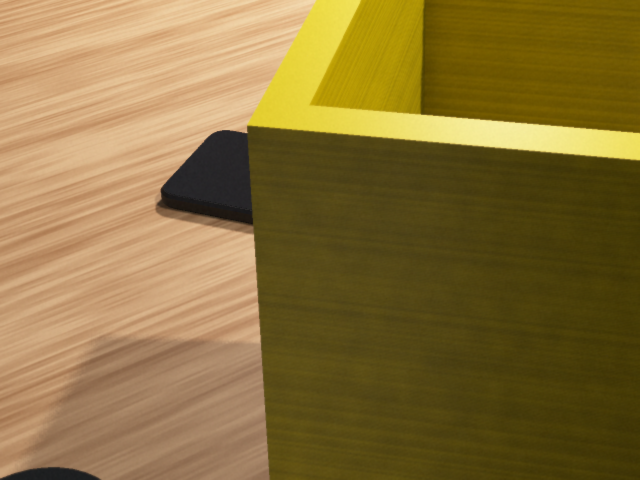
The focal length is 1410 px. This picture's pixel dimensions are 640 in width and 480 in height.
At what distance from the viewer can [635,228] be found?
0.323m

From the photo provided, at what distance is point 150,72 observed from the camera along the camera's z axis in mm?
844

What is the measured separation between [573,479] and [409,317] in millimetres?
64

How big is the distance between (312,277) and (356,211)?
24 mm

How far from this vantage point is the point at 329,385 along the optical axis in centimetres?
37.0

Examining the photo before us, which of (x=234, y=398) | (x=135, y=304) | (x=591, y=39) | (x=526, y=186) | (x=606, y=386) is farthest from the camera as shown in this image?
(x=135, y=304)

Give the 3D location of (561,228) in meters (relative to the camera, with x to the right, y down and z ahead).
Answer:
(0.056, -0.003, 0.328)

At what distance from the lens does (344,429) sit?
0.378m

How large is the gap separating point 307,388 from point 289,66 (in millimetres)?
85

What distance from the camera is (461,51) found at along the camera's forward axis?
20.35 inches

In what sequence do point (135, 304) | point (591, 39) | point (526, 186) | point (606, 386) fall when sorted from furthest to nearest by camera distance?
point (135, 304)
point (591, 39)
point (606, 386)
point (526, 186)

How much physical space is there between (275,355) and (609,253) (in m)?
0.093

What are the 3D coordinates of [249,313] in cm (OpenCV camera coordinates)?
(-3.2, 3.3, 64.0)

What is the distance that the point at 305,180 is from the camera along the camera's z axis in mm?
337

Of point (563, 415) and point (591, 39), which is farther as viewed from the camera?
point (591, 39)

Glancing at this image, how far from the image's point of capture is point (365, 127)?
0.329 m

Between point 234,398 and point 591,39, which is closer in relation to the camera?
point 591,39

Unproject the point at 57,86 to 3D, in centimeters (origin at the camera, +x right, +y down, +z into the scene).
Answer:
(-15.5, -9.0, 83.2)

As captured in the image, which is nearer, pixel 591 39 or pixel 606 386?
pixel 606 386

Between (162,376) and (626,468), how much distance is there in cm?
28.1

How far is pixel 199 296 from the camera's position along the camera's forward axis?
0.652m

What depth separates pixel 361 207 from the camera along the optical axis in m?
0.337

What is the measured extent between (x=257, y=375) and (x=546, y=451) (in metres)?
0.251
